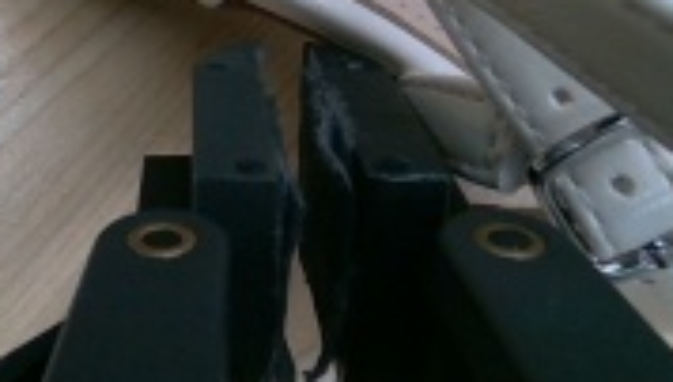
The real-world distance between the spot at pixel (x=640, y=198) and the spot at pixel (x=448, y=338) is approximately 2.2 centimetres.
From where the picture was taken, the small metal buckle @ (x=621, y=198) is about 7.9 centimetres away.
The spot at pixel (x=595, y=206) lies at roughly 8.0 centimetres from the camera.
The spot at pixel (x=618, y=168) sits 7.8 centimetres from the camera.
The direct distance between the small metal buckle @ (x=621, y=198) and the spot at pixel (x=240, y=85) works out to 4.2 centimetres.
